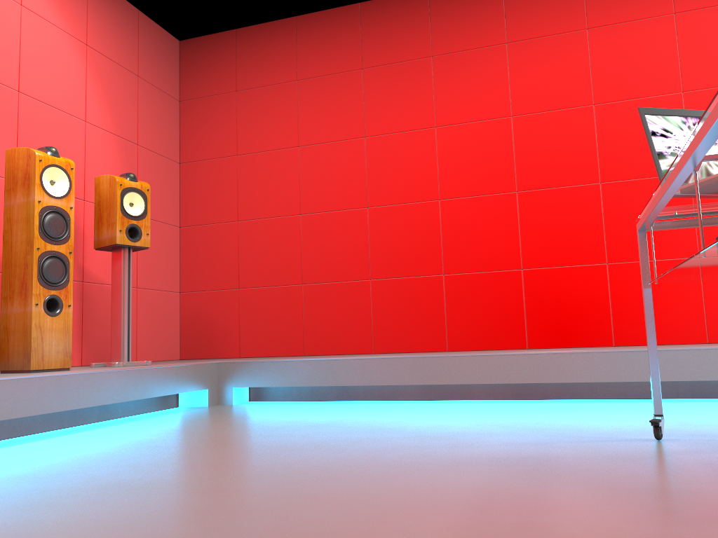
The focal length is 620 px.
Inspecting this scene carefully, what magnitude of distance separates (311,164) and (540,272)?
1.75m

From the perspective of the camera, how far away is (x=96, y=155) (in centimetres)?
392

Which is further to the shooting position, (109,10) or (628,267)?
(109,10)

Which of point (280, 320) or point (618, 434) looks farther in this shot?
point (280, 320)

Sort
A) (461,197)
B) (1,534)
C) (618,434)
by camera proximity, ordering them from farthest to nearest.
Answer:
(461,197)
(618,434)
(1,534)

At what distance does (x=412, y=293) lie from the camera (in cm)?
412

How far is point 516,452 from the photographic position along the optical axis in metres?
1.78

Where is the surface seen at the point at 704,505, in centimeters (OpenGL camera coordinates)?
(65, -45, -117)

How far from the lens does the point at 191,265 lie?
4670 millimetres

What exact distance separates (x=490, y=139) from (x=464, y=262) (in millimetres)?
820

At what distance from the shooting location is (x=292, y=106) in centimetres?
454

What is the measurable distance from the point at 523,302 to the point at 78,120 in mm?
2957

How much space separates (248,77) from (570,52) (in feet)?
7.53

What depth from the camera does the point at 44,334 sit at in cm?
277

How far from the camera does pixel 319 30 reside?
453 centimetres

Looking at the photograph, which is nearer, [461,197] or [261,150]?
[461,197]

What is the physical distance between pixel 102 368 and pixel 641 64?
3.56 meters

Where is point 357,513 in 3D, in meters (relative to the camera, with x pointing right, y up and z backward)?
(0.00, -0.47, -1.20)

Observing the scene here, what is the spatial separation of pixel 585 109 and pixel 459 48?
931 mm

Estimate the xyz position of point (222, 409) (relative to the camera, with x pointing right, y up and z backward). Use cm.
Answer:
(-73, -75, -334)

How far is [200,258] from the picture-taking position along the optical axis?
465cm

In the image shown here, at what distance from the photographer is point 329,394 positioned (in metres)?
3.60

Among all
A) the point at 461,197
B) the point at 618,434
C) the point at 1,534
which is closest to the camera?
the point at 1,534
